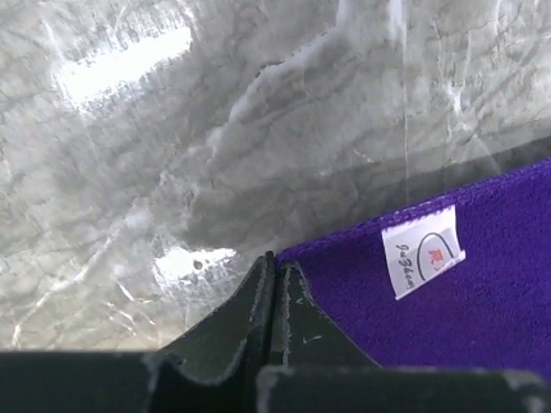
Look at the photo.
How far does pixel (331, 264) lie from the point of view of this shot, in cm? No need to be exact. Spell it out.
Seventeen centimetres.
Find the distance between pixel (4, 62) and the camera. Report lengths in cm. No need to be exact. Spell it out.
Fourteen centimetres.
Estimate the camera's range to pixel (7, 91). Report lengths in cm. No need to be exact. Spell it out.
Fourteen centimetres.
